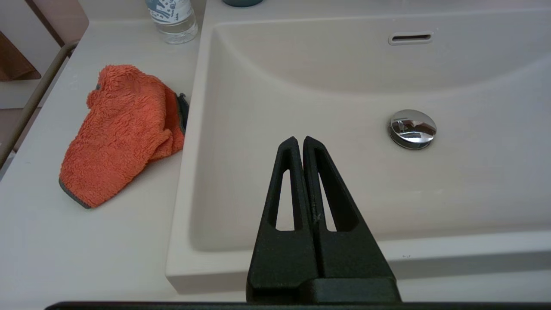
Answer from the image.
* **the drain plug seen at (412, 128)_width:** 66mm.
